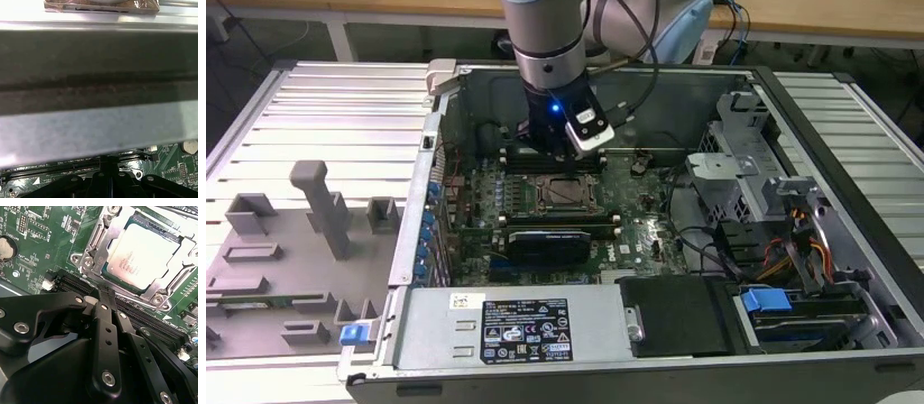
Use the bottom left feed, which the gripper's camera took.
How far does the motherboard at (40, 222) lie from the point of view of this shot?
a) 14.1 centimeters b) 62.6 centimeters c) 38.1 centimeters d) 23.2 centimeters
a
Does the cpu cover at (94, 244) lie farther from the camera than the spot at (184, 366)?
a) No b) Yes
b
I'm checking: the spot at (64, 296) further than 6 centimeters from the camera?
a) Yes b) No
a
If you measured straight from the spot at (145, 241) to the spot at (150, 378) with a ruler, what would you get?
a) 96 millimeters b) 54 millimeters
a
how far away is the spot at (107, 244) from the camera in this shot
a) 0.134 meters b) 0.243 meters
a
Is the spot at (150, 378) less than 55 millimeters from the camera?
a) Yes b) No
b
